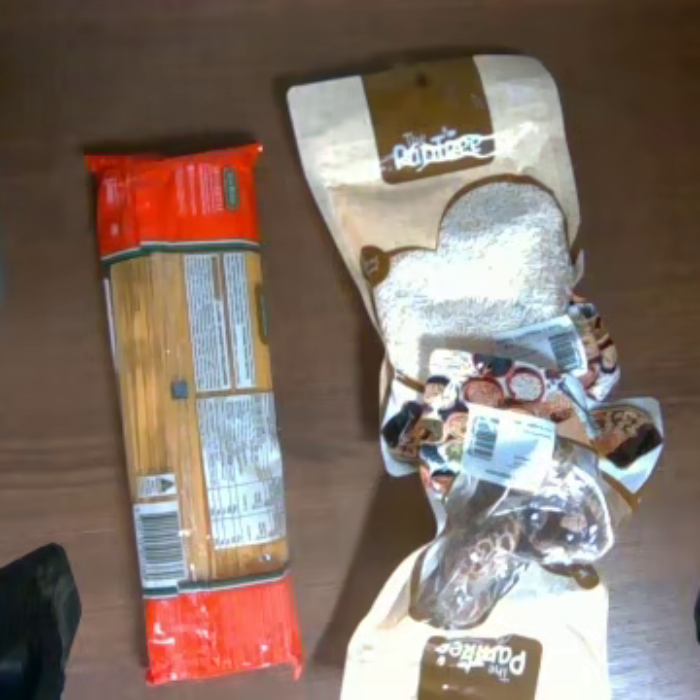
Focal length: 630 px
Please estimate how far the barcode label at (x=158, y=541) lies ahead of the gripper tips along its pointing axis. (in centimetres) 18.6 cm
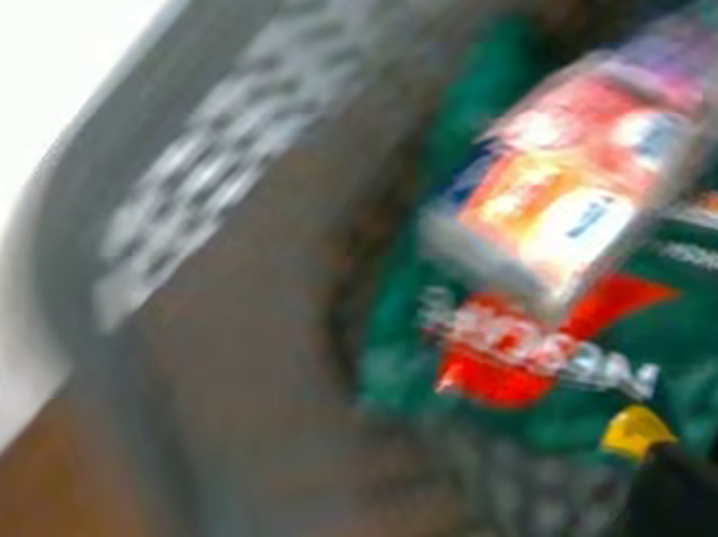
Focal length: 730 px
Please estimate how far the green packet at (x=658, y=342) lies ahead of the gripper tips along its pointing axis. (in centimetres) 23.9 cm
